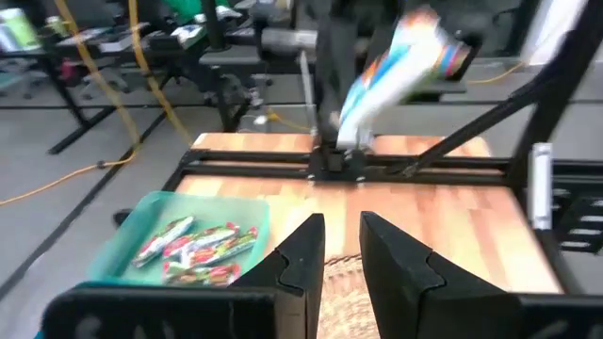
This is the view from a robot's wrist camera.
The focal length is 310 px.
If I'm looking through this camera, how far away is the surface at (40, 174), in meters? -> 2.244 meters from the camera.
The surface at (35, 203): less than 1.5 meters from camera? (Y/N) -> N
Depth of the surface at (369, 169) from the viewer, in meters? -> The camera is 0.673 meters from the surface at (369, 169).
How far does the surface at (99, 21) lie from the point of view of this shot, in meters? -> Its depth is about 2.101 meters.
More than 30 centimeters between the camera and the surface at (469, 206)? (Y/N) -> Y
